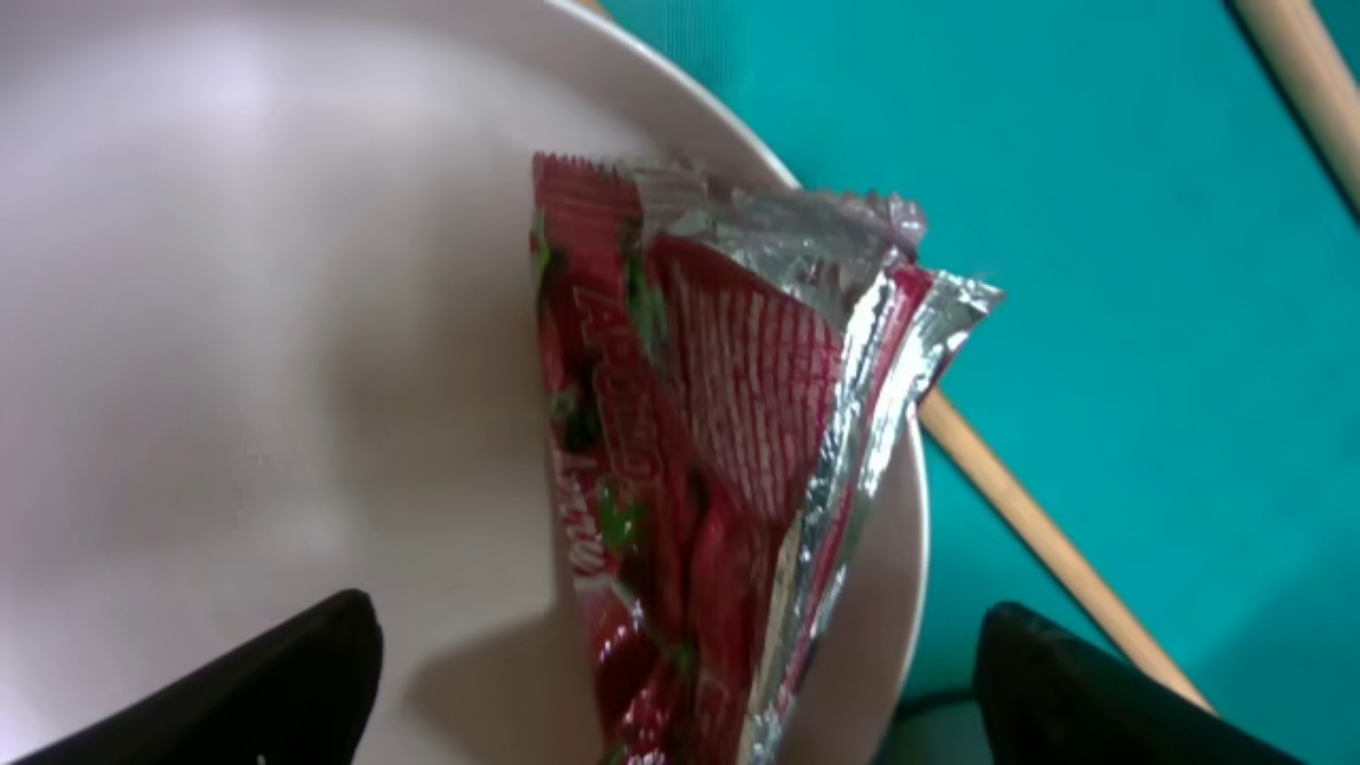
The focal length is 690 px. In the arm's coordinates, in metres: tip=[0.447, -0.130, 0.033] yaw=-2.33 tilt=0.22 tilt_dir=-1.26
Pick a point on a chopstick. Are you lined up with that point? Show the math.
Chopstick: at (1286, 41)
Where the gripper would land: (656, 519)
Error right in the image ≈ 0.106 m
Error up in the image ≈ 0.086 m
Image right, in the arm's axes = (cos(yaw), sin(yaw)) = (cos(-2.33), sin(-2.33)) = (-0.688, -0.725)
Image up, in the arm's axes = (-sin(yaw), cos(yaw)) = (0.725, -0.688)
Move = error right × image right + error up × image up = 0.106 × (-0.688, -0.725) + 0.086 × (0.725, -0.688) = (-0.011, -0.136) m
Goal = tip + move = (0.447, -0.130) + (-0.011, -0.136) = (0.436, -0.266) m
Distance to move = √((-0.011)² + (-0.136)²) = 0.136 m
Lined up (within 0.02 m)? 0.136 ≥ 0.02, so no
